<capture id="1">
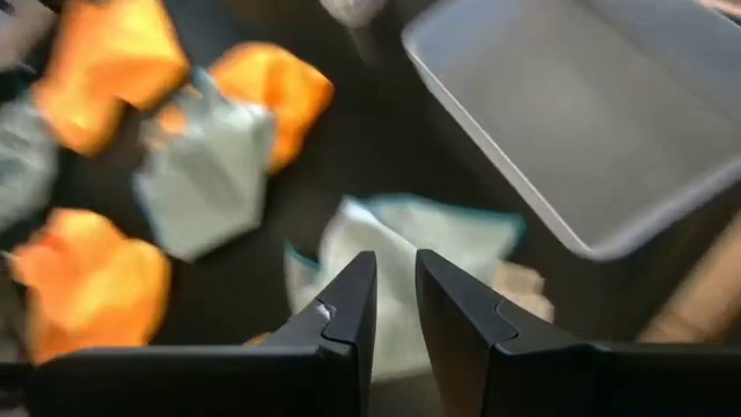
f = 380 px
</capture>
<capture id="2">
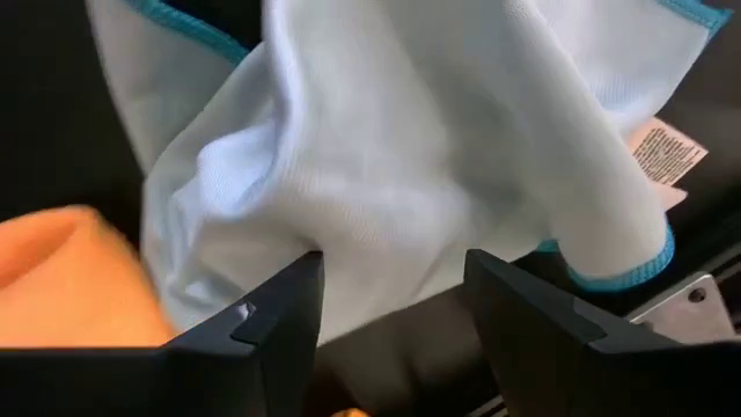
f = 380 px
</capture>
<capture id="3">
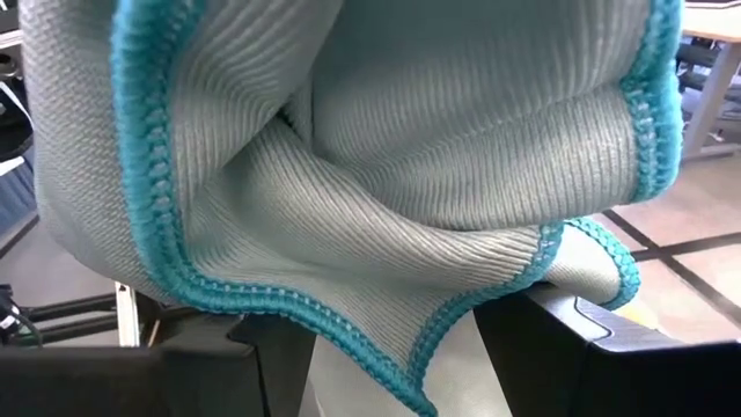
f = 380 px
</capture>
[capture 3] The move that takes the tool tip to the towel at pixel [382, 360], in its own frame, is 0.01 m to the left, 0.01 m down and 0.03 m back.
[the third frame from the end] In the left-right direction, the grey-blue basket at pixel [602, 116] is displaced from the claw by 0.20 m to the right.
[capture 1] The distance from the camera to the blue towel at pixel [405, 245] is 0.33 m.
